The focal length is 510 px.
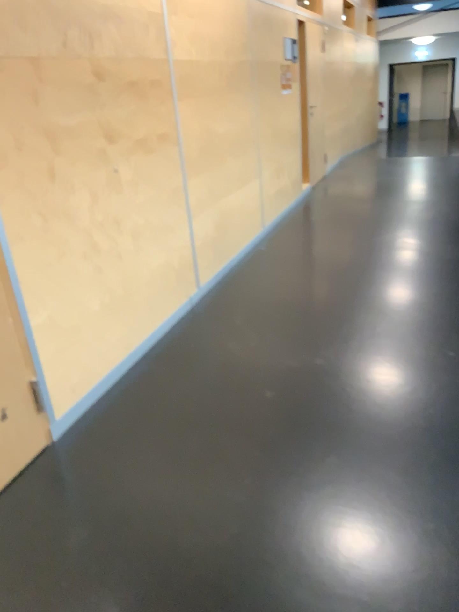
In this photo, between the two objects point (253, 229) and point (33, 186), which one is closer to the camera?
point (33, 186)

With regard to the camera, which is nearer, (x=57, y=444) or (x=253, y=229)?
(x=57, y=444)

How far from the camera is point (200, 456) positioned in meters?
2.11

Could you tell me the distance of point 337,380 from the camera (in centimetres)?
255

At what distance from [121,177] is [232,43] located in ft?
6.32

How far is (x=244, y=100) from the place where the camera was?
422 cm

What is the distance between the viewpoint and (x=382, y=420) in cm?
220

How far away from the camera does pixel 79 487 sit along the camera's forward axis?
201 cm

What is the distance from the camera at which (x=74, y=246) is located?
232 centimetres

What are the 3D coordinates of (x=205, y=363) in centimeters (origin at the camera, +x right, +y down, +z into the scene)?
(-13, 36, 286)

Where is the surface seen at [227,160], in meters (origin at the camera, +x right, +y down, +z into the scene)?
(-0.01, -1.07, 3.96)

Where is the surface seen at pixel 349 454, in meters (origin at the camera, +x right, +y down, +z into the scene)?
(0.48, 0.61, 2.03)

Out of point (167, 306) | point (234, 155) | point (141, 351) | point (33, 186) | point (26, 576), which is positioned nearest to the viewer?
point (26, 576)

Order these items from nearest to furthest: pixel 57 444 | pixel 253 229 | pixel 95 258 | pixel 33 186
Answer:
pixel 33 186 → pixel 57 444 → pixel 95 258 → pixel 253 229

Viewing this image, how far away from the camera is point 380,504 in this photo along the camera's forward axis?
1771 mm

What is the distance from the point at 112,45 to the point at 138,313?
1371 mm

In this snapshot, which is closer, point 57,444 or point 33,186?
point 33,186

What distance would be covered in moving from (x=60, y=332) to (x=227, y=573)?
122cm

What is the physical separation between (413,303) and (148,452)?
6.56 feet

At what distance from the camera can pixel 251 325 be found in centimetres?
325

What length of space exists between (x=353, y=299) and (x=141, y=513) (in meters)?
2.14

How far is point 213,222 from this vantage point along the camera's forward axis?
12.5 ft

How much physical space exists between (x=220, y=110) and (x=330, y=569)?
3158mm
